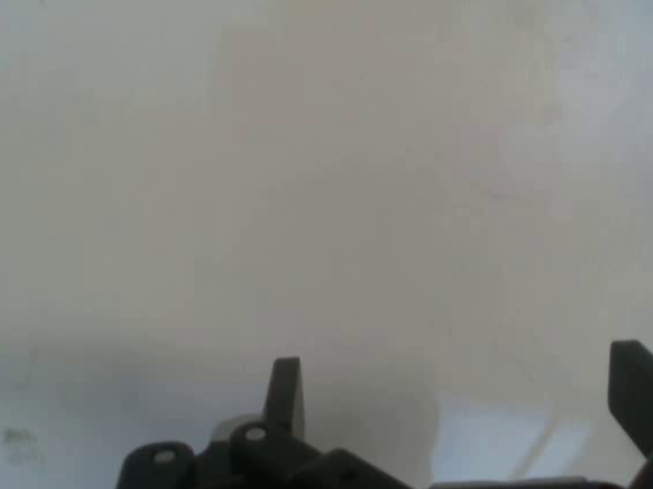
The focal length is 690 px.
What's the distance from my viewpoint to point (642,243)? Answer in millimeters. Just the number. 329
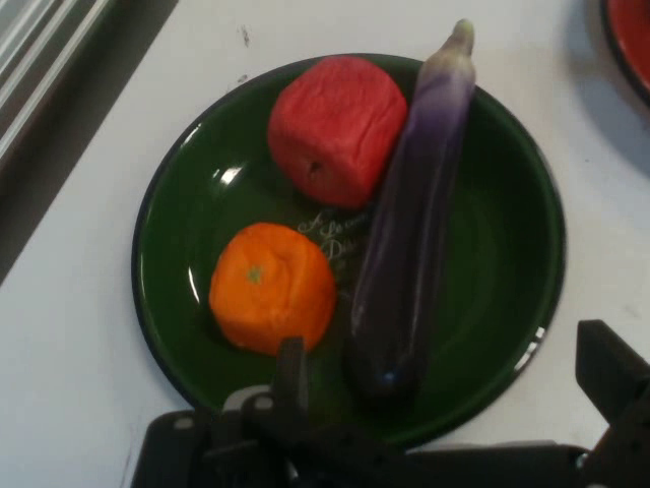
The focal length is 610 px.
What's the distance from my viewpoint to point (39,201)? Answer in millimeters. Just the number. 388
